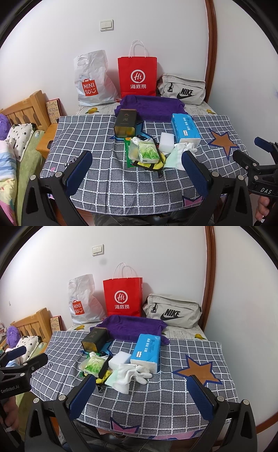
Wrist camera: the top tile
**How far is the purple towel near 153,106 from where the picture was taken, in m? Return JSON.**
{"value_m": 0.613}

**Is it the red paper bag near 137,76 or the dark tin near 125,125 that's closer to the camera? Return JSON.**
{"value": "dark tin"}

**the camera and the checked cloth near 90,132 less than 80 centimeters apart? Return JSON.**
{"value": true}

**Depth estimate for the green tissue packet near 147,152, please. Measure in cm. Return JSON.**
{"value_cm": 30.4}

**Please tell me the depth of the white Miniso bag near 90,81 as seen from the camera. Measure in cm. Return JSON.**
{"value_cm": 50.5}

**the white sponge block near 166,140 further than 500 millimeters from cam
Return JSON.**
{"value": false}

